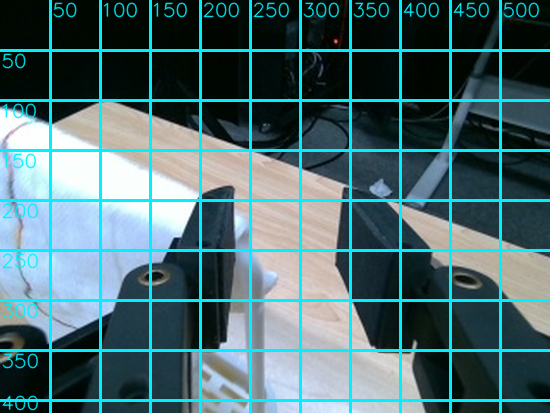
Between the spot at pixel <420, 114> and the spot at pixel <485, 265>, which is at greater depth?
I think the spot at pixel <420, 114>.
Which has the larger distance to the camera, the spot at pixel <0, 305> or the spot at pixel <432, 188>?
The farther one is the spot at pixel <432, 188>.
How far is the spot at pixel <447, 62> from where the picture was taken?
Around 174.9 centimetres.
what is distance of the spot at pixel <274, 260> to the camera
I'd estimate 36.3 centimetres.
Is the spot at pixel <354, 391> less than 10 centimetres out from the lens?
nope
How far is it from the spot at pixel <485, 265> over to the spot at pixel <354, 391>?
Just about 18.8 centimetres.
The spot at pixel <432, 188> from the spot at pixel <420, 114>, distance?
Roughly 66.6 centimetres in a straight line.
